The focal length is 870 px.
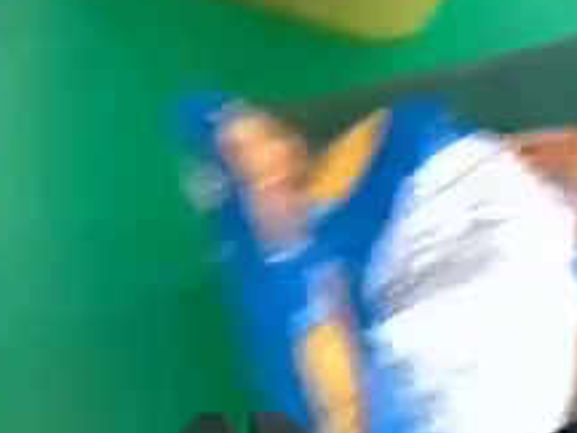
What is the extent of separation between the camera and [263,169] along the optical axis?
0.239 meters

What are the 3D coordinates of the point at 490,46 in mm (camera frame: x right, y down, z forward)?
(89, -75, 419)

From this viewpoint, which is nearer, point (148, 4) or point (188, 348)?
point (188, 348)

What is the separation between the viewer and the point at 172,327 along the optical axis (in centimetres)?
33.0

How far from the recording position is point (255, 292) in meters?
0.221

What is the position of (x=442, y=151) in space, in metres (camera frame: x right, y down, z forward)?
(0.041, -0.017, 0.248)

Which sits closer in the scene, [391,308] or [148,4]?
[391,308]

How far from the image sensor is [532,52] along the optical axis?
0.325 m

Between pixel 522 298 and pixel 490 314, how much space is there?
0.037ft

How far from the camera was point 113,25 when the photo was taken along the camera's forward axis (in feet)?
1.304

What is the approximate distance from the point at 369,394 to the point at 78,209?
0.174 m

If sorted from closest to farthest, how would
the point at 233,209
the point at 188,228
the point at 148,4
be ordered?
1. the point at 233,209
2. the point at 188,228
3. the point at 148,4

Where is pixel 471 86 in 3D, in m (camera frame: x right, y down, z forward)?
(0.063, -0.045, 0.325)

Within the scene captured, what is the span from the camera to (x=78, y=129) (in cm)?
36.7

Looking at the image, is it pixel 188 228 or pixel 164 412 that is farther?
pixel 188 228

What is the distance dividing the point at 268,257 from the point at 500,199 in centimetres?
7.0

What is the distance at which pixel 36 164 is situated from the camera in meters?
0.356

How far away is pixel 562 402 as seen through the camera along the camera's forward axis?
244 mm

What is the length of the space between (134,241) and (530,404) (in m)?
0.170

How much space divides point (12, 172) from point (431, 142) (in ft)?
0.608

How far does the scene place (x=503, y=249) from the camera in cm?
24.6

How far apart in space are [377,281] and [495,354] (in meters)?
0.036

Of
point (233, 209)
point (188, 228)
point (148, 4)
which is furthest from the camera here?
point (148, 4)
